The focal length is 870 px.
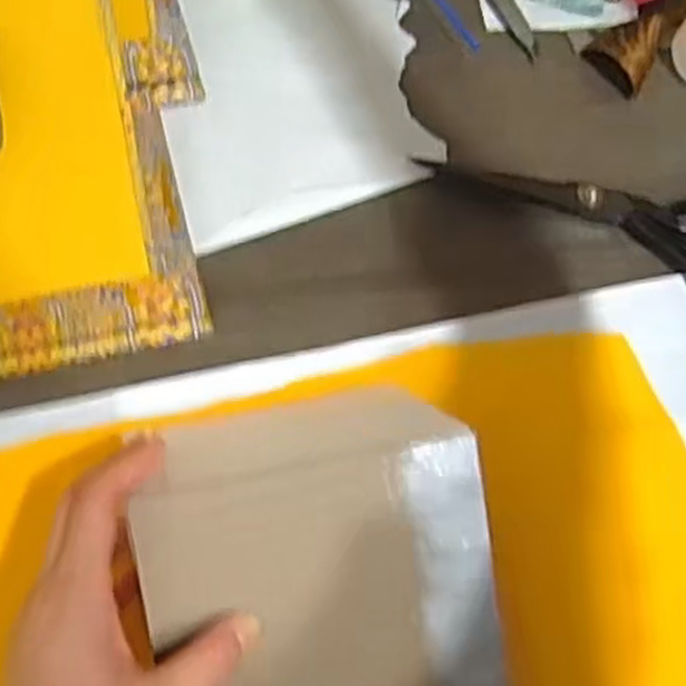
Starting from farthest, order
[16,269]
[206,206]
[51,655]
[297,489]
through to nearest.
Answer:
[206,206] → [16,269] → [297,489] → [51,655]

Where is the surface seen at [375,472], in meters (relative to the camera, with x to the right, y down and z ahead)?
(0.013, 0.056, 0.397)

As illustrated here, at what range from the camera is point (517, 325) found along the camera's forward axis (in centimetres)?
53.1

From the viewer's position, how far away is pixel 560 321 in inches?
21.11

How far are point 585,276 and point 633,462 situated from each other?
122 mm

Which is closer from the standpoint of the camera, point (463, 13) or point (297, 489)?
point (297, 489)

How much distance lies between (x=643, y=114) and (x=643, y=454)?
0.828 ft

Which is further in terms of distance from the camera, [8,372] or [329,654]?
[8,372]

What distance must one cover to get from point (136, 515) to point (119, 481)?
0.058ft

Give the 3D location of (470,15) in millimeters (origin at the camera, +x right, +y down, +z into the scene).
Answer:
(95, -247, 642)

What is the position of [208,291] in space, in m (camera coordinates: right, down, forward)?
(-0.082, -0.032, 0.519)

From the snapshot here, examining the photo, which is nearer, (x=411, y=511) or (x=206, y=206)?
(x=411, y=511)

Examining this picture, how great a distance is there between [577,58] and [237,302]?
31.8cm

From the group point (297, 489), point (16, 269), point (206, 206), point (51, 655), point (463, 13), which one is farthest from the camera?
point (463, 13)

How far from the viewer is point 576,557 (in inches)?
18.76

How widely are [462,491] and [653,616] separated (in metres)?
0.141

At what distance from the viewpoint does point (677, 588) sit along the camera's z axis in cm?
48.1

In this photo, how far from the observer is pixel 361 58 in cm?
60.8

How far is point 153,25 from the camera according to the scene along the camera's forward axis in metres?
0.543

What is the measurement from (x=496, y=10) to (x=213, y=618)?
1.579 feet

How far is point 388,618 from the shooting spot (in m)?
0.408

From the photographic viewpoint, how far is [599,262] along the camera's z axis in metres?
0.562

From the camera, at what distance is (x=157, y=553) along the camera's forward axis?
37.2 cm
